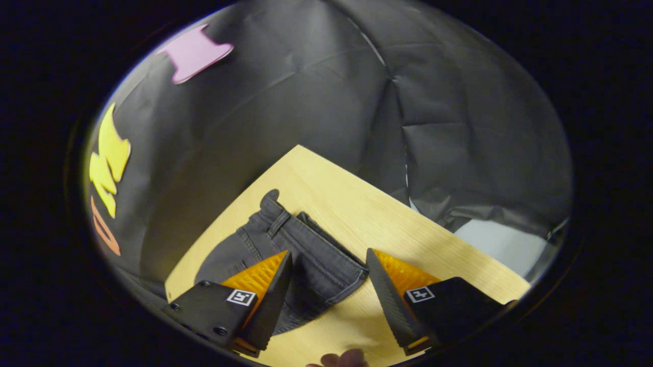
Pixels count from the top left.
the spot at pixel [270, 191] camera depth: 32.9 cm
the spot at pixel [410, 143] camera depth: 54.6 cm
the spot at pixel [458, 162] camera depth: 48.9 cm
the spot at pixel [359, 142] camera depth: 46.8 cm
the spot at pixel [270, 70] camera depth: 30.4 cm
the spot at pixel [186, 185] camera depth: 32.0 cm
